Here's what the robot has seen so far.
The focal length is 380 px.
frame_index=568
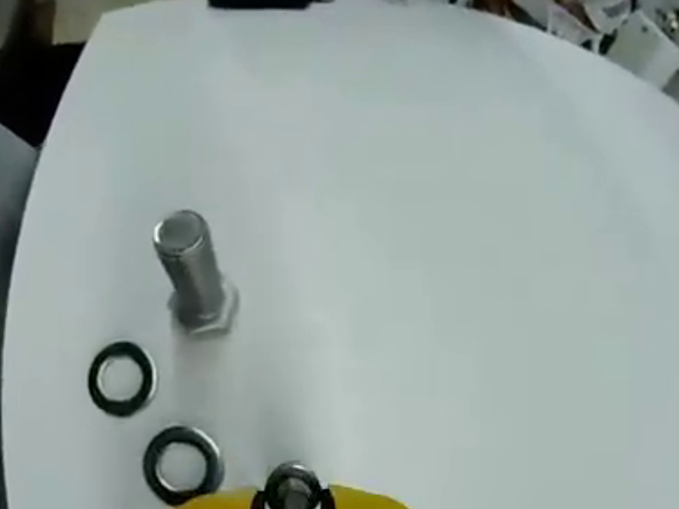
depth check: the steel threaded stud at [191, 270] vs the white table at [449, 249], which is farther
white table
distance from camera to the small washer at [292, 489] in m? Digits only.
0.111
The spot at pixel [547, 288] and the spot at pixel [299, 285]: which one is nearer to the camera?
spot at pixel [299, 285]
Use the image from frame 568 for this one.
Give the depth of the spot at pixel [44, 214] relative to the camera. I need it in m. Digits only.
0.189
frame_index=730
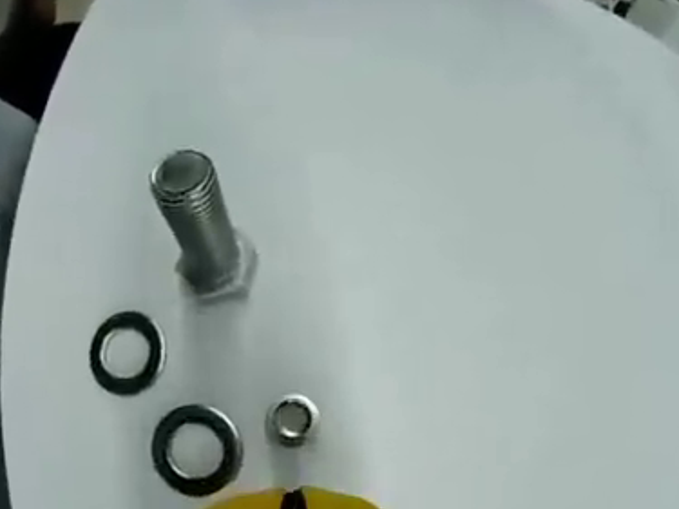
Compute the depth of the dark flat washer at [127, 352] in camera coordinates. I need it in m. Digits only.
0.143
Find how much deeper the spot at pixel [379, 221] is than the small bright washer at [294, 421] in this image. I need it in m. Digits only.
0.046
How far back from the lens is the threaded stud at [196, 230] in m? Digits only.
0.115
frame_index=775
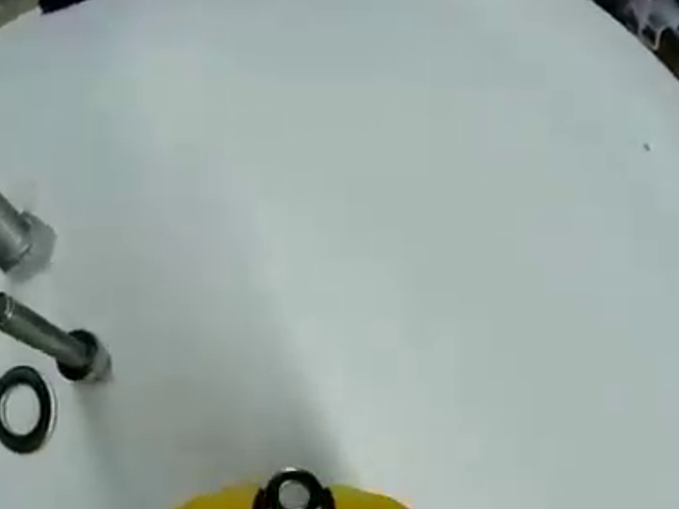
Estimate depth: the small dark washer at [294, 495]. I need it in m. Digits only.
0.111
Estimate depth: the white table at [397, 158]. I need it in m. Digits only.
0.195
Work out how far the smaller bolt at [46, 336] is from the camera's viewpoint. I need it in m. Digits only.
0.085
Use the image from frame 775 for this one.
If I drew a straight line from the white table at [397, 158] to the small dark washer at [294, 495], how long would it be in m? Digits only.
0.162
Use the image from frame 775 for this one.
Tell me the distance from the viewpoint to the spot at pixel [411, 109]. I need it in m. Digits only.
0.219
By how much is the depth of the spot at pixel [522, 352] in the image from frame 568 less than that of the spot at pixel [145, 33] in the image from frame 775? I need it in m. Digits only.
0.041
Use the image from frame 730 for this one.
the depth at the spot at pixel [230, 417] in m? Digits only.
0.138
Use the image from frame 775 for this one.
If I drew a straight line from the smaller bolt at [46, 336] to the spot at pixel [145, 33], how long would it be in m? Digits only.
0.261
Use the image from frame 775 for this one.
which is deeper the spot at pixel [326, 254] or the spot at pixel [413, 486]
spot at pixel [326, 254]
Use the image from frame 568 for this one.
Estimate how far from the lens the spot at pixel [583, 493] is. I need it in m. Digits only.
0.162
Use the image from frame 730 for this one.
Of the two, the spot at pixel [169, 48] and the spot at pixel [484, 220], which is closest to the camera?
spot at pixel [484, 220]
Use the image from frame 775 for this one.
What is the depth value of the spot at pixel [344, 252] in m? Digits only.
0.162
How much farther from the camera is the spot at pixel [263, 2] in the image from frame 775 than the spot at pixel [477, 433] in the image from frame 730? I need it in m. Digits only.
0.127
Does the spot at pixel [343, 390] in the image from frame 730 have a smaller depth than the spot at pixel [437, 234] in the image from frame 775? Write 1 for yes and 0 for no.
1
